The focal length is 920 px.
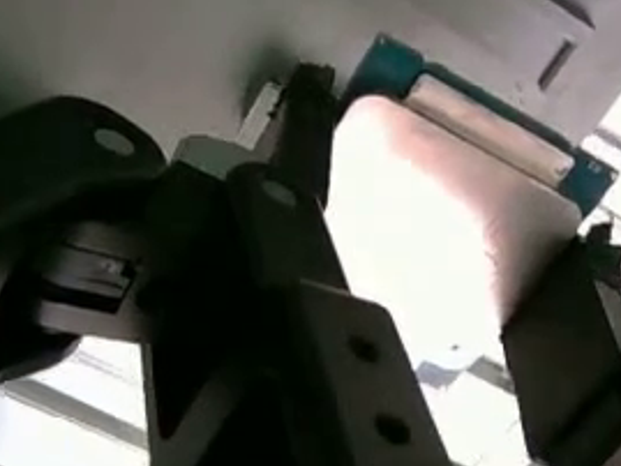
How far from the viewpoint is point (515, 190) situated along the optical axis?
14.0cm

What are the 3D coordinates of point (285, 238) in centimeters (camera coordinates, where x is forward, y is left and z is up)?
(10.1, 0.3, -0.1)

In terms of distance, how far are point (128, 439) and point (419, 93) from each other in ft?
0.637

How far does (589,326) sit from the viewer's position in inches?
5.24

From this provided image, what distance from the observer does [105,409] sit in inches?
11.25

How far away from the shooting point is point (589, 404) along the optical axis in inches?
5.02

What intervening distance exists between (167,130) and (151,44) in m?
0.022

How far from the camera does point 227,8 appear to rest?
213 millimetres

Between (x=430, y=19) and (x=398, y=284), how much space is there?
8.4cm

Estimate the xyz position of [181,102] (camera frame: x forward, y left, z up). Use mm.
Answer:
(226, 31, 31)

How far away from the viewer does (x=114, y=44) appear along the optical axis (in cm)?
22.0

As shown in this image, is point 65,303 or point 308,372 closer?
point 308,372

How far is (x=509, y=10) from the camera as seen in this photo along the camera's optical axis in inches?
7.76

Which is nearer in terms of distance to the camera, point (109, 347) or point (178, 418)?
point (178, 418)

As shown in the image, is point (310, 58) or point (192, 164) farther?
point (310, 58)

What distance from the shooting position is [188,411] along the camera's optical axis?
0.327 ft

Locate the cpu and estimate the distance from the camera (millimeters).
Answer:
[432, 236], 145 millimeters

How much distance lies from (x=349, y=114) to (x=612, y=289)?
48 millimetres
